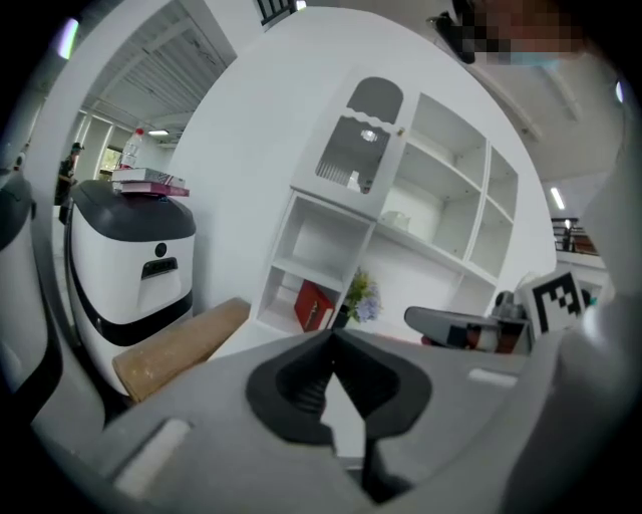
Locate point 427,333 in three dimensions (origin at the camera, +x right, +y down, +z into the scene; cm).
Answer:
(10.5, 8.1, 12.8)

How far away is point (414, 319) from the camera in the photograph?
14.4 cm

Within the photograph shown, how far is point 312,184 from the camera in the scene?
0.440m

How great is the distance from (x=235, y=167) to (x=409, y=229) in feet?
3.220

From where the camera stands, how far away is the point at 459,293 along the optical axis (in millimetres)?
689

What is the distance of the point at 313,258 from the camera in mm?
732

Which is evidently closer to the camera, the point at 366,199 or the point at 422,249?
the point at 366,199

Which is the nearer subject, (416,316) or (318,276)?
(416,316)

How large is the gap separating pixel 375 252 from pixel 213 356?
0.750 meters

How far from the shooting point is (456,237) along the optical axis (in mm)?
532

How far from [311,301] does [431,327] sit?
1.593 feet

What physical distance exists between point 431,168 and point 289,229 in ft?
2.037

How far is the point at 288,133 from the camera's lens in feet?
2.146

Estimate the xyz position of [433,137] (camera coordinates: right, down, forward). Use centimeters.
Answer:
(58.7, -64.2, 58.9)

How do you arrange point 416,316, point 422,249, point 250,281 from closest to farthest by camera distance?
point 416,316 < point 422,249 < point 250,281

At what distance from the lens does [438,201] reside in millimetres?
672

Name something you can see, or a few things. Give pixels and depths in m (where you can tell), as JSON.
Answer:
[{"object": "shelf", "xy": [283, 251]}, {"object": "flowers", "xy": [360, 296], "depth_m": 0.623}, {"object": "red book", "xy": [313, 307], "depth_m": 0.546}]

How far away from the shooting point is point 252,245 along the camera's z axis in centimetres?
72.9
